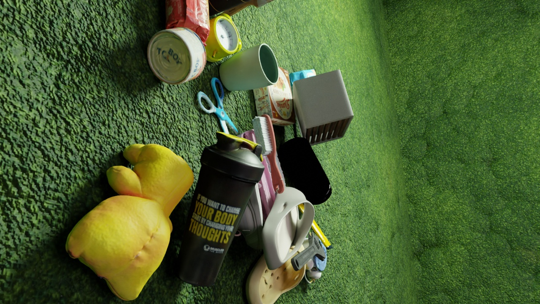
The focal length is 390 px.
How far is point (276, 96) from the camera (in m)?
0.945
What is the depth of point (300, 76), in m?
1.110
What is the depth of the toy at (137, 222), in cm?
50.7
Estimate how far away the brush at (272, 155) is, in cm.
81.4
